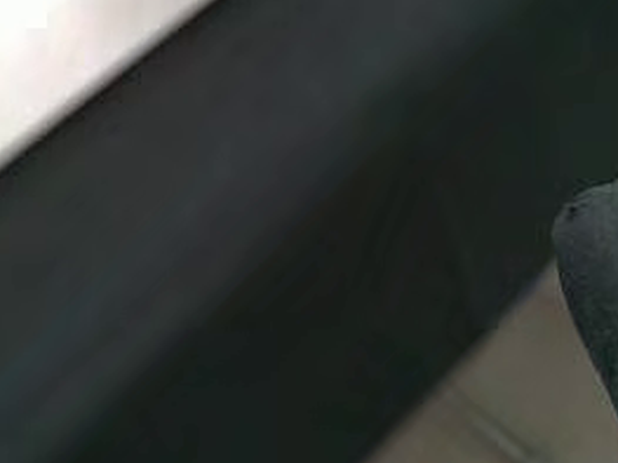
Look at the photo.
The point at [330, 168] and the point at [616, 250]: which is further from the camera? point at [330, 168]
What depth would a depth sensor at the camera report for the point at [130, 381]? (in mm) 192
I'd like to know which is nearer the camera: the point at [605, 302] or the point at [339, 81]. point at [605, 302]
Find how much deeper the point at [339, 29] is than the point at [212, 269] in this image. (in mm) 38
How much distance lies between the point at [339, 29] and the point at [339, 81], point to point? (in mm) 19
